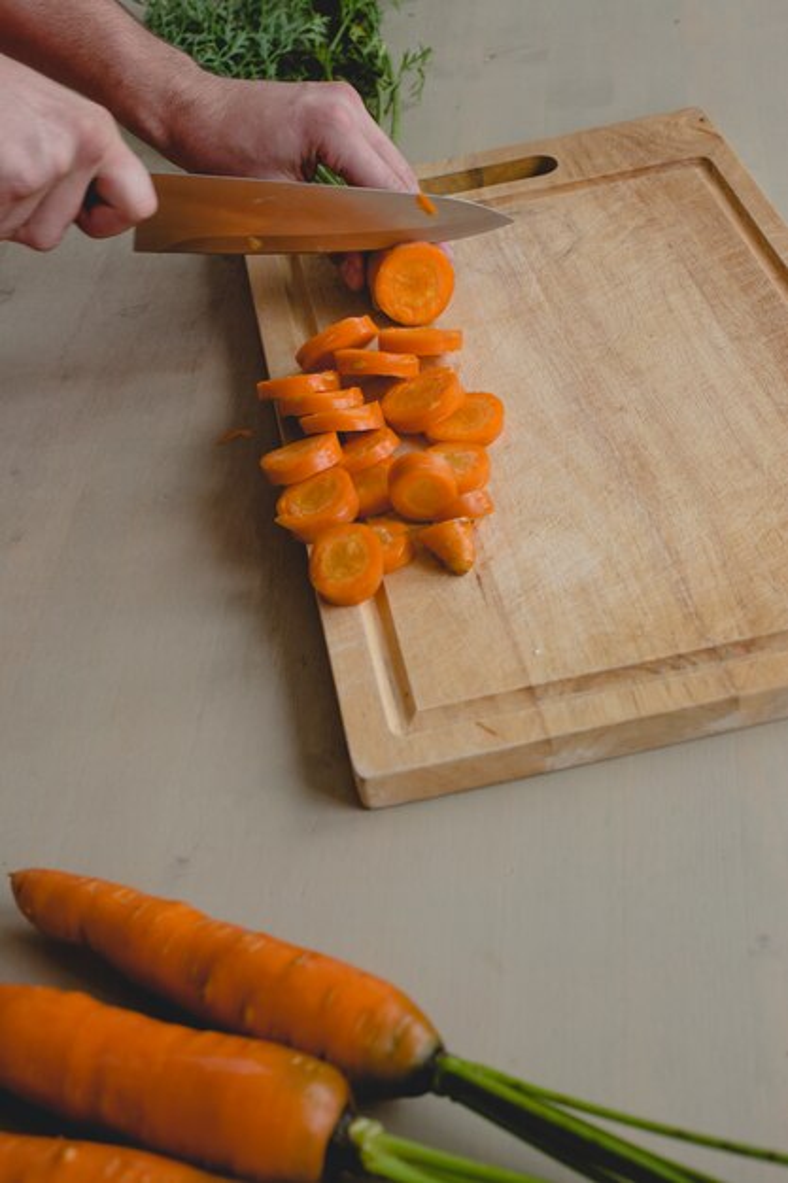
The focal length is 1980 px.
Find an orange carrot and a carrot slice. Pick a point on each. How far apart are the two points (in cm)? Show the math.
Orange carrot: pixel (239, 976), depth ~ 73.3 cm
Carrot slice: pixel (376, 363), depth ~ 94.0 cm
Gap in the image plane ~ 25.5 cm
Depth gap = 94.0 - 73.3 = 20.7 cm
Distance = sqrt(gap in the image plane**2 + depth gap**2) = sqrt(25.5**2 + 20.7**2) = 32.8 cm
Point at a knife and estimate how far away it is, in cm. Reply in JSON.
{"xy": [297, 218], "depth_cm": 98.0}
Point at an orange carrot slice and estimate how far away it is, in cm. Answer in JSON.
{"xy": [420, 341], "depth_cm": 95.8}
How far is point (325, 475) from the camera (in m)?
0.906
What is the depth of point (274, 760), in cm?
84.2
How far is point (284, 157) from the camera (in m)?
1.038
